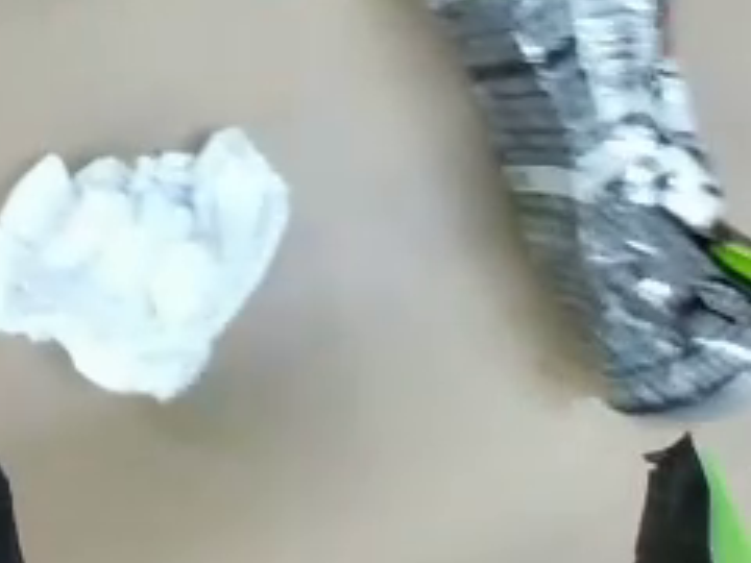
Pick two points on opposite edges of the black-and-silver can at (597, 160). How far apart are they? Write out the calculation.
Real size ~ 4.4 cm
Opposite edges: (511, 196), (697, 121)
Size in the image = sqrt((697 - 511)**2 + (196 - 121)**2) = 201 px
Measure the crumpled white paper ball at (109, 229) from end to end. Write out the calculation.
Real size ~ 5.2 cm
Opposite edges: (16, 184), (247, 297)
Size in the image = sqrt((247 - 16)**2 + (297 - 184)**2) = 257 px
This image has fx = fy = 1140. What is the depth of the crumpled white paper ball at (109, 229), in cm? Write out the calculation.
Depth = focal length * real size / size in the image = 1140 * 5.2 / 257 = 23.1 cm
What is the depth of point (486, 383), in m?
0.254
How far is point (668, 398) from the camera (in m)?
0.219
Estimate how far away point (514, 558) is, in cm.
25.6
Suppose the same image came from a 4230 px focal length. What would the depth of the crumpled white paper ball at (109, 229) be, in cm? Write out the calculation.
Depth = focal length * real size / size in the image = 4230 * 5.2 / 257 = 85.6 cm
